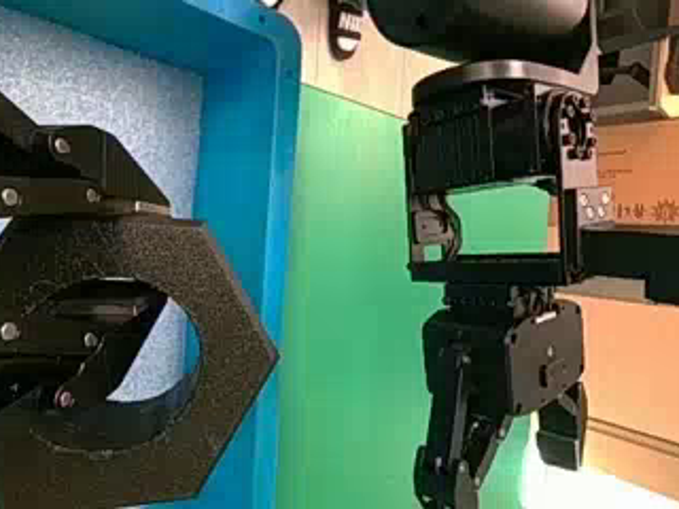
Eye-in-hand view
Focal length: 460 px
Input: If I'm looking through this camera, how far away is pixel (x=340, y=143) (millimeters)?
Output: 478mm
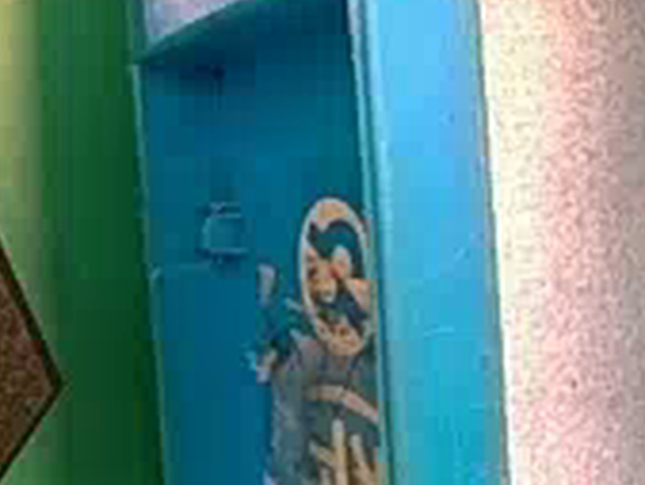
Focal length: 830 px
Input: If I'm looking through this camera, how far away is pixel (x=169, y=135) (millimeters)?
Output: 191mm
